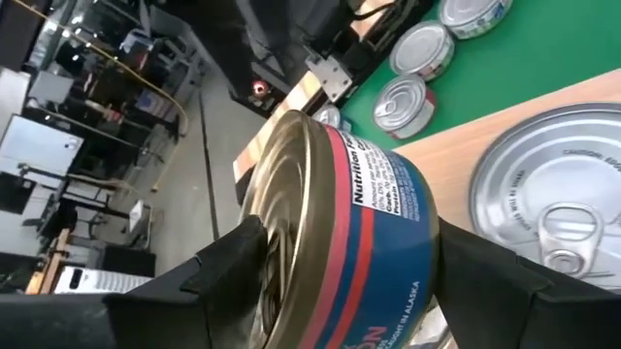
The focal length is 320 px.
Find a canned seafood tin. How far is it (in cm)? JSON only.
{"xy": [404, 108], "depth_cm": 41.9}
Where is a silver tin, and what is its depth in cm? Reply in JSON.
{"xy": [469, 15], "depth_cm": 40.7}
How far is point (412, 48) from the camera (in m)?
0.447
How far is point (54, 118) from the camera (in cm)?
357.8
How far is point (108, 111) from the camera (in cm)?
372.1
